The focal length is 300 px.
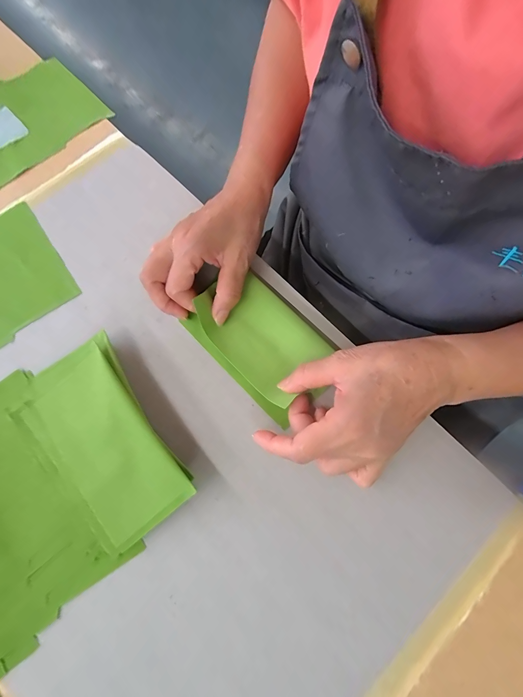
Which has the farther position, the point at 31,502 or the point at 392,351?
the point at 31,502

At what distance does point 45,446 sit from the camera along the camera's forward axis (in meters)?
0.253

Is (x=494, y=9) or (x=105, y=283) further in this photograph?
(x=105, y=283)

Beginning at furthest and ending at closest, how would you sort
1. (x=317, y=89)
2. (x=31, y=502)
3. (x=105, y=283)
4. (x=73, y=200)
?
(x=73, y=200), (x=105, y=283), (x=31, y=502), (x=317, y=89)

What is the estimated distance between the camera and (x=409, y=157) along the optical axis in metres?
0.159

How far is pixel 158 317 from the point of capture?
11.57 inches

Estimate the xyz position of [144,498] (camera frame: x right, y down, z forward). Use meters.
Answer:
(-0.091, 0.116, 0.233)

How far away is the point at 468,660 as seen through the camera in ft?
0.696

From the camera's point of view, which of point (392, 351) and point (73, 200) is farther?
point (73, 200)

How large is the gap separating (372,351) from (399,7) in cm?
19.0

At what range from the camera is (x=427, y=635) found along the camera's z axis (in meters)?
0.216

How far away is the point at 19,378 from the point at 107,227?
0.178m

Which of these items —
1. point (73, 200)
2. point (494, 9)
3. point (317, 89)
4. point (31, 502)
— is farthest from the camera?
point (73, 200)

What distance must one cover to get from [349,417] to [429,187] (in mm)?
145

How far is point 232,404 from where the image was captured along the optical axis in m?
0.272

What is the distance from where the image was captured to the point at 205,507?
245 millimetres

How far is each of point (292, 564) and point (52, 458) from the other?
0.213m

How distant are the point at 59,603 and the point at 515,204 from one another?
1.348ft

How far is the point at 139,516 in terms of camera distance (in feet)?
0.760

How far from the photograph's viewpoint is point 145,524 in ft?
0.759

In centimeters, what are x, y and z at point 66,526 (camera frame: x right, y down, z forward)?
(-15.3, 13.9, 23.6)

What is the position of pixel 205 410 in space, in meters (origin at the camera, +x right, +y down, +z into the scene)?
(-0.051, 0.056, 0.272)

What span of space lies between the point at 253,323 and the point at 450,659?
0.954 feet
